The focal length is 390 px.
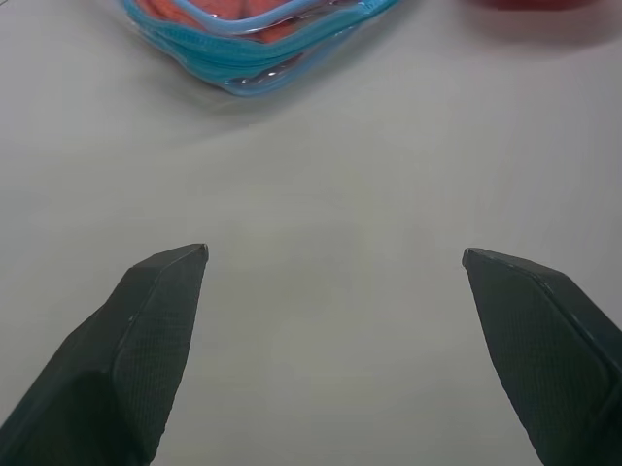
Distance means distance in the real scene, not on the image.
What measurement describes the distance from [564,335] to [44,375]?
0.083 meters

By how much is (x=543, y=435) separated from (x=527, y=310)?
0.022 meters

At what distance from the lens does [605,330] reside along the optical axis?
0.202 ft

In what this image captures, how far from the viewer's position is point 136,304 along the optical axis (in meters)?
0.065

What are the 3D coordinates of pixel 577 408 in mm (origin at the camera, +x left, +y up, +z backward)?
(-43, -28, -61)

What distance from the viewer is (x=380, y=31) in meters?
0.222

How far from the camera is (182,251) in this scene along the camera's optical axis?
9.1cm

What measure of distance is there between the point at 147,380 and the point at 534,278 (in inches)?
2.87

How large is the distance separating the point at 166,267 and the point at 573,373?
7.4 cm

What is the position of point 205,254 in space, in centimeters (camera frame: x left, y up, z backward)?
(2.8, -0.5, -10.3)

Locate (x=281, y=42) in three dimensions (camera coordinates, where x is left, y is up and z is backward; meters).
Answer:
(0.015, 0.095, -0.187)

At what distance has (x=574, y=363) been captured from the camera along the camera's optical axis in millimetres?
62

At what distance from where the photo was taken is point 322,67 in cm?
21.4

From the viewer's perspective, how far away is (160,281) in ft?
0.234

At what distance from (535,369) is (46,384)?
0.081m

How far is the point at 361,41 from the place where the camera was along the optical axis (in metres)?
0.221

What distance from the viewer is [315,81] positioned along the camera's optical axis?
21.1cm

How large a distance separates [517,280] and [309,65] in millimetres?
174
